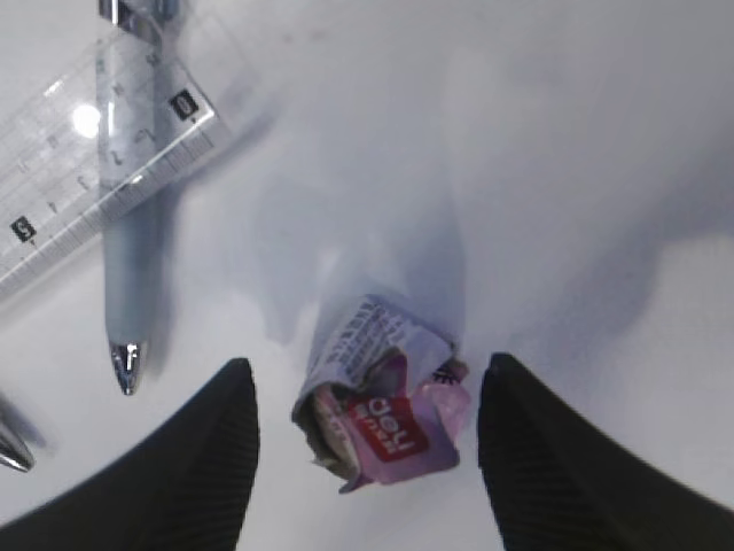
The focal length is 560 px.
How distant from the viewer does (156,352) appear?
148mm

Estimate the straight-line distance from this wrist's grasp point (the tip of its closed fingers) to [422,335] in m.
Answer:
0.018

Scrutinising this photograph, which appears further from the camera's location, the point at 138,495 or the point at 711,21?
the point at 711,21

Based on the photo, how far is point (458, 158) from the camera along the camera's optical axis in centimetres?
12.2

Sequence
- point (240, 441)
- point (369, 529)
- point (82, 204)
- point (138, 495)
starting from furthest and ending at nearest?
point (369, 529) → point (82, 204) → point (240, 441) → point (138, 495)

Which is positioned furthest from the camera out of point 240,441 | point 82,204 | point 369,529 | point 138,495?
point 369,529

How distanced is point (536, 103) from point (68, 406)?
144 millimetres

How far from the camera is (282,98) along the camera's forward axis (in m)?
0.124

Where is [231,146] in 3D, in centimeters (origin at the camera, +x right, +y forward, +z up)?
(-3.2, 12.9, 2.5)

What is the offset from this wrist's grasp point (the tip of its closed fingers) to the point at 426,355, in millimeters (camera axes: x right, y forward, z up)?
(14, 8, 2)

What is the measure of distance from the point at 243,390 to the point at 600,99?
0.299ft

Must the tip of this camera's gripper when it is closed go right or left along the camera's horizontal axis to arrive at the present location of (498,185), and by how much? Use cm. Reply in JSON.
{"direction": "right", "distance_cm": 2.9}

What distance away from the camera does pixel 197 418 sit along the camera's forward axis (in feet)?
0.298

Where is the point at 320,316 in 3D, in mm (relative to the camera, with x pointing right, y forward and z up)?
(-12, 138, -15)

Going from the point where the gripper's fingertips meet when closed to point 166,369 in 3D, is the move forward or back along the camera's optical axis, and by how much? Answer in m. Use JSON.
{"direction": "forward", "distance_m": 0.028}

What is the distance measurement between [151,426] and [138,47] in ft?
0.321

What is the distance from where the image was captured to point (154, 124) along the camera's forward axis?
11.9cm

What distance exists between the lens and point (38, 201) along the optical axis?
0.422ft

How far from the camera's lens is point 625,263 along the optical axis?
123 mm

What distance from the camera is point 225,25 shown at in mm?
121

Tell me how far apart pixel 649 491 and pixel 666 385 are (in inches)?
2.68

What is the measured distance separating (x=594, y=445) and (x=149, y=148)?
101mm

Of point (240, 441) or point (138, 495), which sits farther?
point (240, 441)

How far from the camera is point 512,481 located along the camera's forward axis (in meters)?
0.098

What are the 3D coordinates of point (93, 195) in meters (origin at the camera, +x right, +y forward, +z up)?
(-0.061, 0.126, 0.013)

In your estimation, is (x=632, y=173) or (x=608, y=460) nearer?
(x=608, y=460)

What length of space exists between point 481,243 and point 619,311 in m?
0.034
